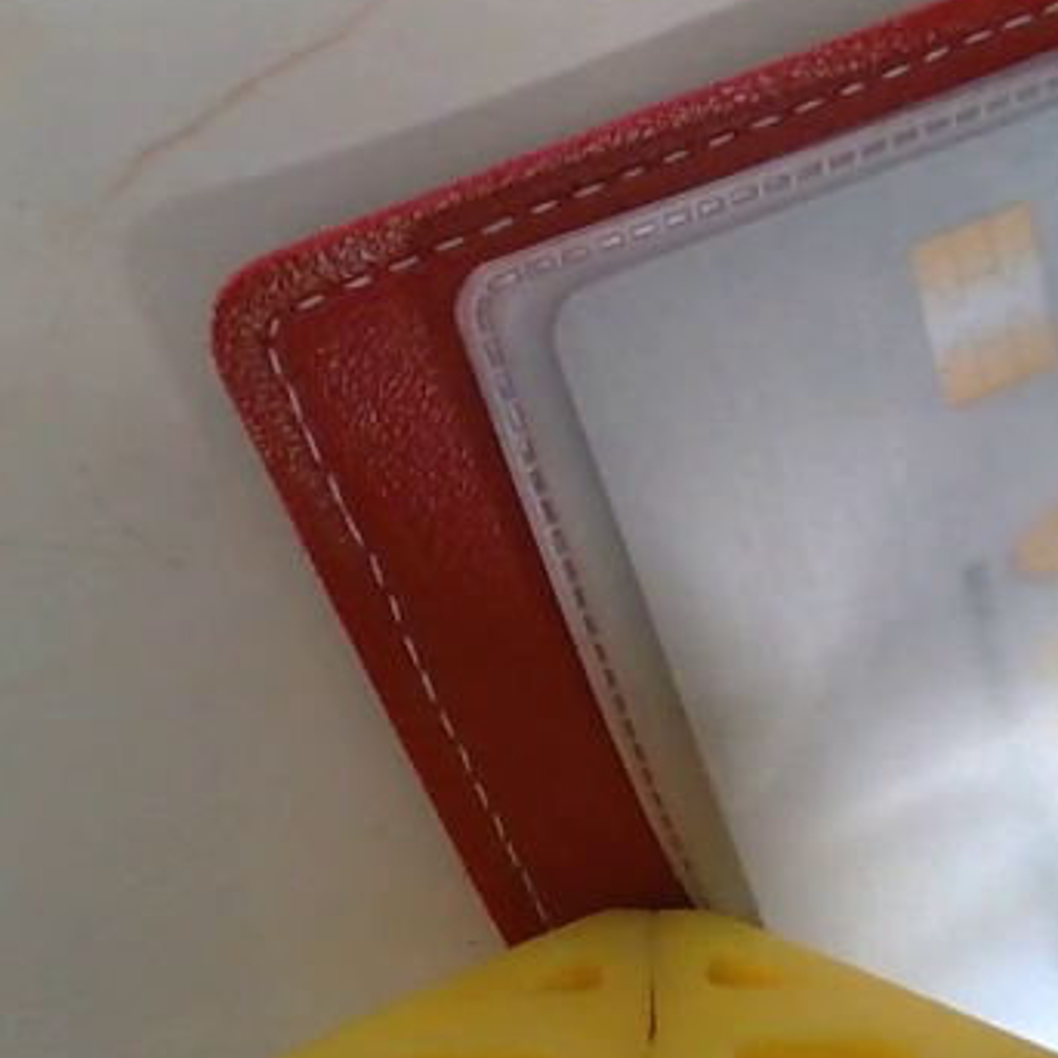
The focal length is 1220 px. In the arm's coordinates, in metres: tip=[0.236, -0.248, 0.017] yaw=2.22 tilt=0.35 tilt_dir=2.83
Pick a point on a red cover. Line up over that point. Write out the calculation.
Red cover: at (343, 365)
Where the gripper would land: (657, 970)
Offset right in the picture ≈ -0.020 m
Offset up in the picture ≈ 0.048 m
Picture right, in the arm's axes = (cos(yaw), sin(yaw)) = (cos(2.22), sin(2.22)) = (-0.605, 0.797)
Picture up, in the arm's axes = (-sin(yaw), cos(yaw)) = (-0.797, -0.605)
Move = offset right · picture right + offset up · picture up = -0.020 · (-0.605, 0.797) + 0.048 · (-0.797, -0.605) = (-0.026, -0.045) m
New position = tip + move = (0.236, -0.248) + (-0.026, -0.045) = (0.210, -0.293) m
Length of the move = √((-0.026)² + (-0.045)²) = 0.052 m
Lined up already (within 0.02 m)? 0.052 ≥ 0.02, so no
